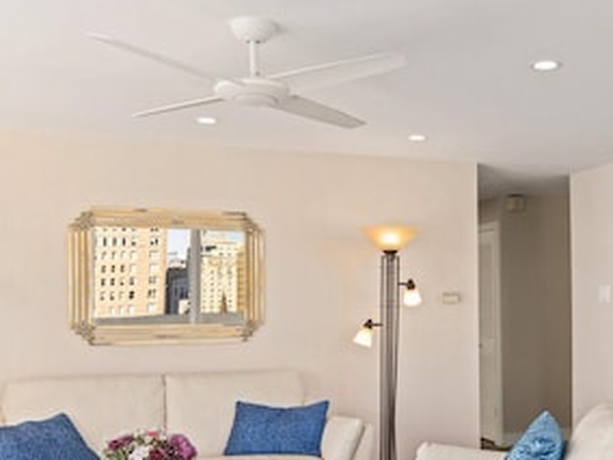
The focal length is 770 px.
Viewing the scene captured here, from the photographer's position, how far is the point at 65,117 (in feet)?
15.1

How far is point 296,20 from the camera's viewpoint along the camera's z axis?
2942 millimetres

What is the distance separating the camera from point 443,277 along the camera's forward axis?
5555 mm

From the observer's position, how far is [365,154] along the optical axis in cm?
546

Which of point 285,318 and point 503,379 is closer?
point 285,318

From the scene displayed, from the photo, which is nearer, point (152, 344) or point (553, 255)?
point (152, 344)

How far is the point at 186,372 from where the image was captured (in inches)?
198

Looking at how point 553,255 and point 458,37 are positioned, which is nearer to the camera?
point 458,37

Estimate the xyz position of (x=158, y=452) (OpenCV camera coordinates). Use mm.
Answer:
(-564, 864, 3012)

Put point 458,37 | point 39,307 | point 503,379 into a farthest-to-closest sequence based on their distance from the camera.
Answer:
1. point 503,379
2. point 39,307
3. point 458,37

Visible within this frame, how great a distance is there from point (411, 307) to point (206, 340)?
1.45 m

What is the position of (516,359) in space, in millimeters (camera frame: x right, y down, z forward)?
(2018, 1240, 7103)

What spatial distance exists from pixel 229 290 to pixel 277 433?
1.13 meters

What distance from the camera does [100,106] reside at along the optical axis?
435 cm

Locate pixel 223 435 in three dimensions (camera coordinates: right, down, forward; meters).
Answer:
(-0.49, 1.24, 4.66)

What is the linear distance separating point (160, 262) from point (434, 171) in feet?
6.65

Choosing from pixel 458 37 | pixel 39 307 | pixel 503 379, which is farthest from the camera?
pixel 503 379

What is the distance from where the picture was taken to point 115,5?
2.93 metres

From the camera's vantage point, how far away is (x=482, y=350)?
731cm

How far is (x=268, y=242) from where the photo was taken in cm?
531

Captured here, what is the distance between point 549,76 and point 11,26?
2232mm

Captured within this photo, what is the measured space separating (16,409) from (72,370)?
472mm

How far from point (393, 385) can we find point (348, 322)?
21.8 inches
